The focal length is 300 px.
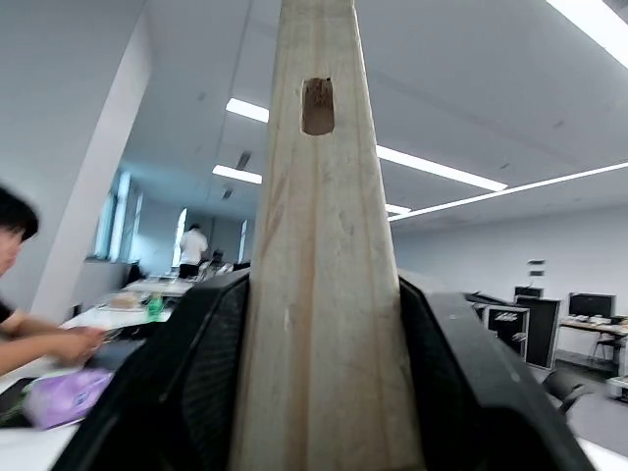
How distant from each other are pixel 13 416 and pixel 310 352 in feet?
2.48

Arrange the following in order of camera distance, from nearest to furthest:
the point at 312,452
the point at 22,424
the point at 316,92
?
the point at 312,452, the point at 316,92, the point at 22,424

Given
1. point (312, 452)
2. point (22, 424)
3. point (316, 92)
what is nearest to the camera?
point (312, 452)

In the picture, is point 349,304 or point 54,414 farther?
point 54,414

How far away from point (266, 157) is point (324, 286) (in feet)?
0.17

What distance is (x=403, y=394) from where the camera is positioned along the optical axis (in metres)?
0.07

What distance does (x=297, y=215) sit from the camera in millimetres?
93

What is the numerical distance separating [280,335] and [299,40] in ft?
0.41

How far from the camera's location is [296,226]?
91mm

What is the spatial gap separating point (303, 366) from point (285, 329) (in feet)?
0.03

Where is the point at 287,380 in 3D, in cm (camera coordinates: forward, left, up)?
(7.1, 0.8, -2.9)

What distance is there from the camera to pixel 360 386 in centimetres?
6.9

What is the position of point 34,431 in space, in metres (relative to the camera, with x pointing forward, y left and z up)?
(0.486, 0.478, -0.293)

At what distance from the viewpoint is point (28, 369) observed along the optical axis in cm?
71.5

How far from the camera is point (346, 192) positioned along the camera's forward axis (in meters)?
0.10

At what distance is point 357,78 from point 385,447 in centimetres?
12.2

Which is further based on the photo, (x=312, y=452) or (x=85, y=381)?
(x=85, y=381)

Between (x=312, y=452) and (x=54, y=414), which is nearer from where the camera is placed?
(x=312, y=452)

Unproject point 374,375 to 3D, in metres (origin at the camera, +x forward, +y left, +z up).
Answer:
(0.070, -0.013, -0.028)

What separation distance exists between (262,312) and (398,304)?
3.6 cm

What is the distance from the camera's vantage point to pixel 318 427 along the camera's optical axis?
6.6cm

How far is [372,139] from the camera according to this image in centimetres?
10.5

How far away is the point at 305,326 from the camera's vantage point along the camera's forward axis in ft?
0.25
